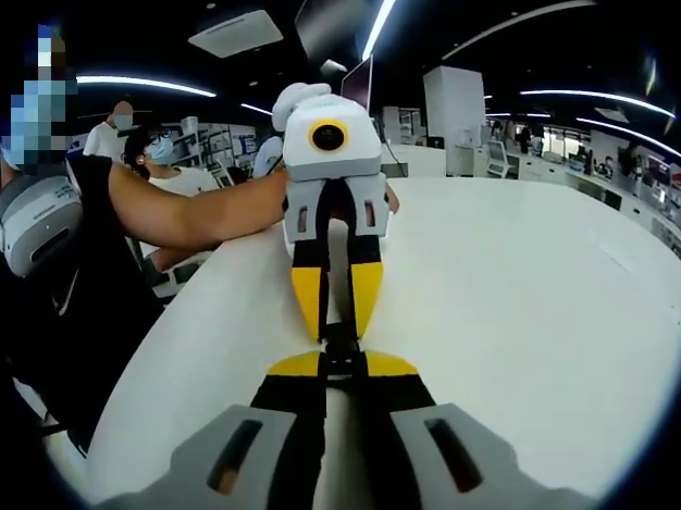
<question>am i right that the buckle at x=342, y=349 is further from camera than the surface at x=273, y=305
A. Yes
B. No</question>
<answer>B</answer>
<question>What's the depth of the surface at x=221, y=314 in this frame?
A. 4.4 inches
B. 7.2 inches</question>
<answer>B</answer>
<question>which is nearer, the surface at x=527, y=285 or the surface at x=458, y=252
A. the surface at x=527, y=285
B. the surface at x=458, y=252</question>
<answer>A</answer>
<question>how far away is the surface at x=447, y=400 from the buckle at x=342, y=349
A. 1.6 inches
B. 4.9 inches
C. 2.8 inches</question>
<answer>C</answer>
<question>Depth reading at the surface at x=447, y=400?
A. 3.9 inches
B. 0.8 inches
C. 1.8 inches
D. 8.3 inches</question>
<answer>A</answer>
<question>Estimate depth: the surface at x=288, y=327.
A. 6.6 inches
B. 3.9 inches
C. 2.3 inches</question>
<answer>A</answer>
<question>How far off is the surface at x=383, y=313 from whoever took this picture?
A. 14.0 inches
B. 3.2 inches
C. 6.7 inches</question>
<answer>C</answer>
